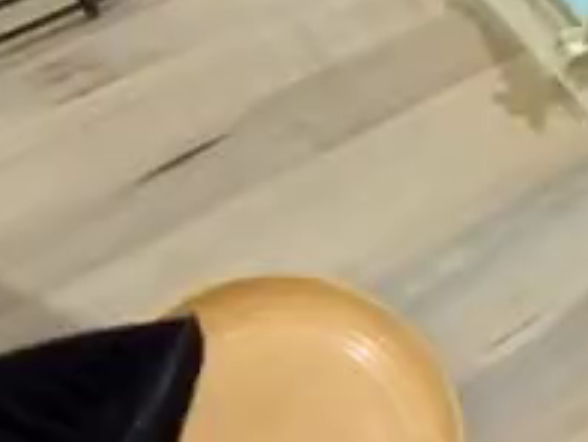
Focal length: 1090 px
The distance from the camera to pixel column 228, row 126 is 23.8 in.
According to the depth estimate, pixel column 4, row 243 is 22.4 in from the camera.
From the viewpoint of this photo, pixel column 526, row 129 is 24.2 in away.
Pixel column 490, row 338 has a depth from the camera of 22.2 in.
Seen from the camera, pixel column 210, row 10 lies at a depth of 24.9 in.
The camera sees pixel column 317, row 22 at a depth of 25.0 in.
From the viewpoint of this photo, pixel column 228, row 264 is 22.5 in away.
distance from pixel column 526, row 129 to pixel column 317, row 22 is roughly 5.3 in
